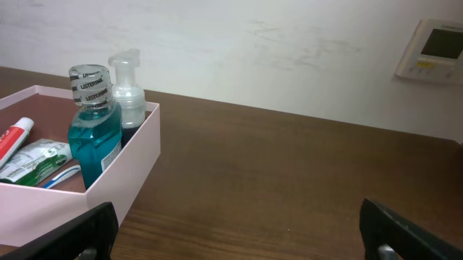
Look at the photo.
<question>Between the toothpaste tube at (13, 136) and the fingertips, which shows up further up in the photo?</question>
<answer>The toothpaste tube at (13, 136) is further up in the photo.</answer>
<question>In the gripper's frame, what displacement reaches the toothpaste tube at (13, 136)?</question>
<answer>Move the gripper 27.4 cm left, 6.0 cm down and 19.0 cm forward.</answer>
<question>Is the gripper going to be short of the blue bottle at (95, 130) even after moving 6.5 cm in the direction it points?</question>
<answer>Yes</answer>
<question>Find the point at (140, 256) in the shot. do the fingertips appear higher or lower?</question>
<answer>The fingertips are higher in the shot.</answer>
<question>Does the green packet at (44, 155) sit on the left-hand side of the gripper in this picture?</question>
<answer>Yes</answer>
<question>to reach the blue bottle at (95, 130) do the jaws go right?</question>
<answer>No</answer>
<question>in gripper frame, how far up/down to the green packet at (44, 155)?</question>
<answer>The TCP, moving up or down in the end effector's frame to center on the green packet at (44, 155), needs to go 9.1 cm down.</answer>
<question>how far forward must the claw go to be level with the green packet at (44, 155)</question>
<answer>19.5 cm in the pointing direction.</answer>
